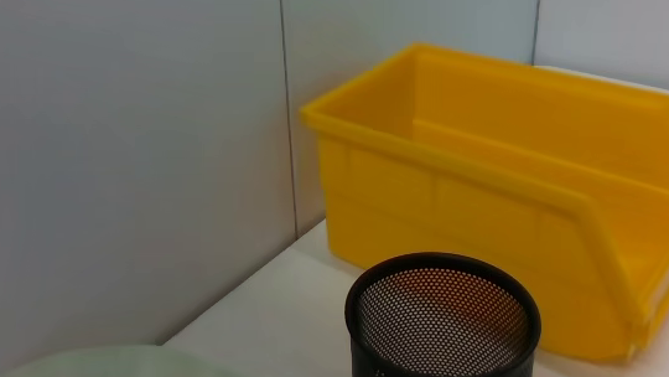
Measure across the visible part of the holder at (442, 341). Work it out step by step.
Actual size ≈ 7.6 cm
Edges: (351, 340), (538, 340)
Size in pixels = 538 − 351 = 187 px
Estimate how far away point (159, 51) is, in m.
0.410
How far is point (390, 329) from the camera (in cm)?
37.9
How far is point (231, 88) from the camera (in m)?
0.464
